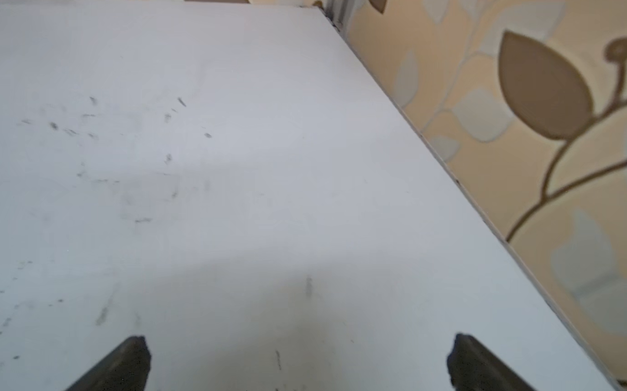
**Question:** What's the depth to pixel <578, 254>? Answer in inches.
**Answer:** 11 inches

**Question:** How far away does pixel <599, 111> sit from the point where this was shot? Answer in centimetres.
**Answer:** 25 centimetres

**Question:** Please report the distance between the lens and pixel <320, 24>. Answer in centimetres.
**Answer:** 43 centimetres

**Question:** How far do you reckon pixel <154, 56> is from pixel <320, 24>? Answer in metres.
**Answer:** 0.24 metres

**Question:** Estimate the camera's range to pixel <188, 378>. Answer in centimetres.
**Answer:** 16 centimetres

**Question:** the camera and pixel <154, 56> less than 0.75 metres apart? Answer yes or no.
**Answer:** Yes

